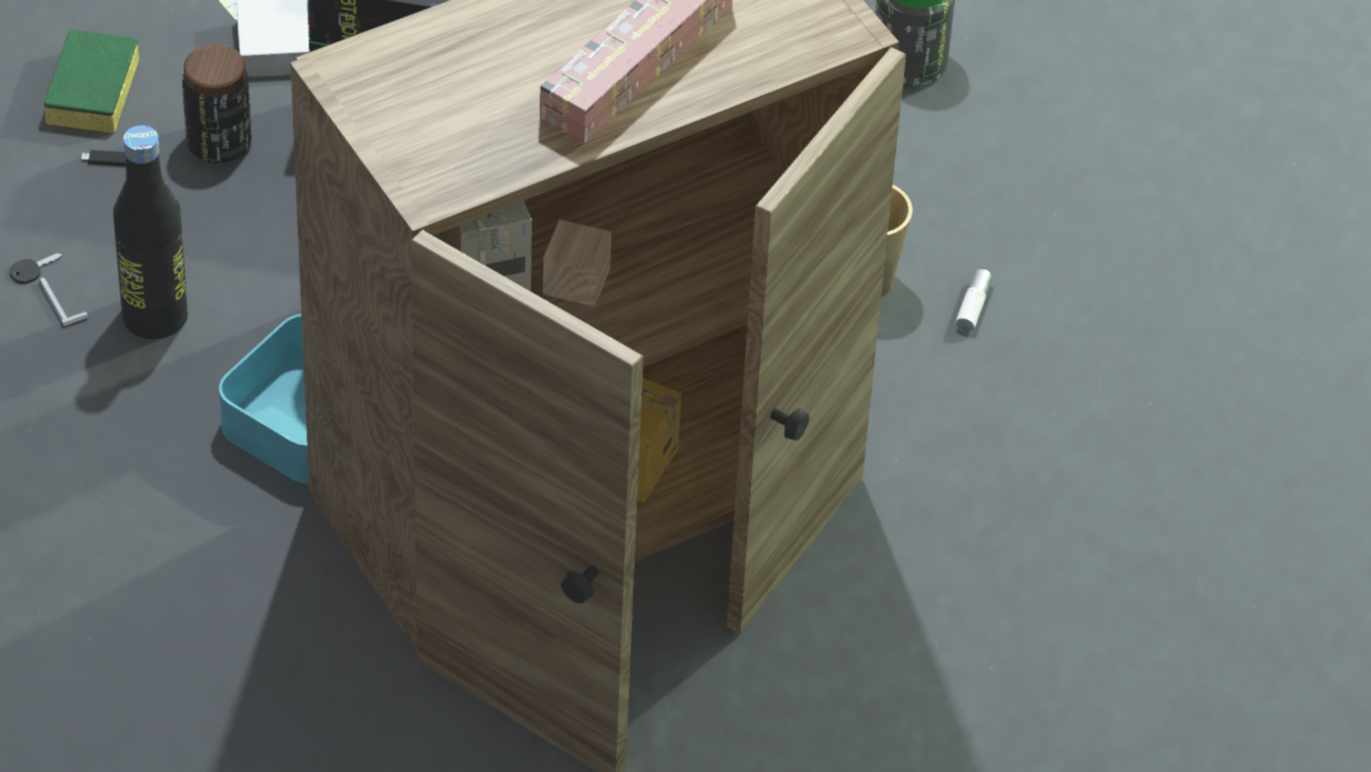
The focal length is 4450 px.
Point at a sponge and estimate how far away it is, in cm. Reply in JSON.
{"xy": [91, 80], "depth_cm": 422.6}
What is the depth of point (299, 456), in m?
3.918
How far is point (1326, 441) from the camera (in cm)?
402.1
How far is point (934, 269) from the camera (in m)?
4.143
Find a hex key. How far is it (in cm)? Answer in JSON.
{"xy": [58, 307], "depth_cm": 406.5}
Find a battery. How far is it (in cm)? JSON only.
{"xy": [973, 300], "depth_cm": 409.5}
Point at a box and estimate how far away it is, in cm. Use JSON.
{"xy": [271, 34], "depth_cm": 427.3}
